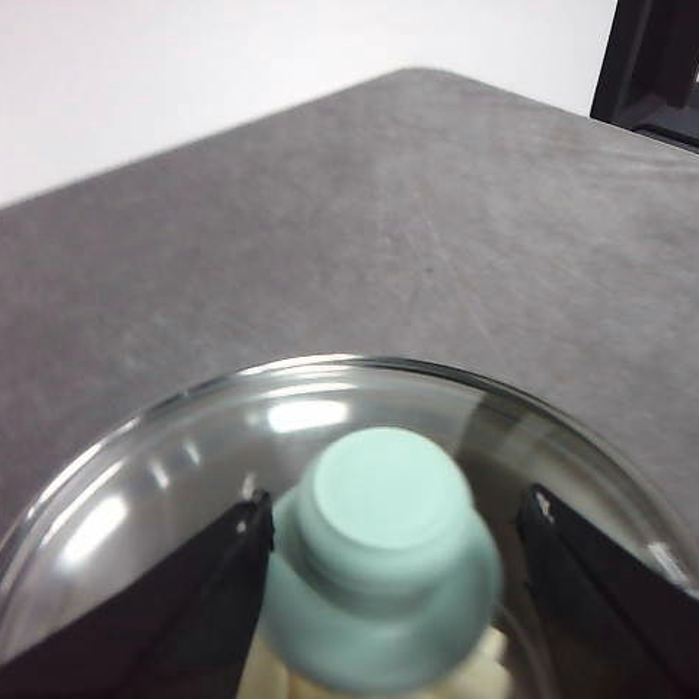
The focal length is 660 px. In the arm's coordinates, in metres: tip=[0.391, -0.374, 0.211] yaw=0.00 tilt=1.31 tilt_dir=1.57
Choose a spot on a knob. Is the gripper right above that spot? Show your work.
Knob: at (383, 510)
Where the gripper would land: (403, 509)
Gap right in the picture ≈ -0.004 m
Gap up in the picture ≈ -0.007 m
Picture right, in the arm's axes = (cos(yaw), sin(yaw)) = (cos(0.00), sin(0.00)) = (1.000, 0.000)
Picture up, in the arm's axes = (-sin(yaw), cos(yaw)) = (0.000, 1.000)
Move = gap right × picture right + gap up × picture up = -0.004 × (1.000, 0.000) + (-0.007) × (0.000, 1.000) = (-0.004, -0.007) m
Goal = tip + move = (0.391, -0.374) + (-0.004, -0.007) = (0.387, -0.381) m
Distance to move = √((-0.004)² + (-0.007)²) = 0.008 m
Lined up (within 0.02 m)? 0.008 < 0.02, so yes
